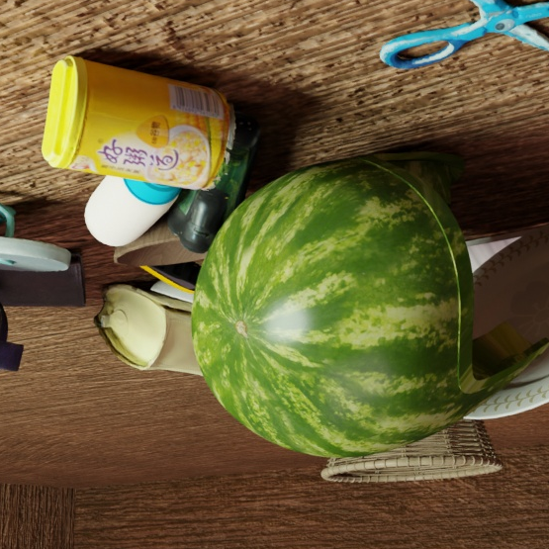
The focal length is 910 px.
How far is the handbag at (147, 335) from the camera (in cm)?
99.7
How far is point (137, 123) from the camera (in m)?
0.529
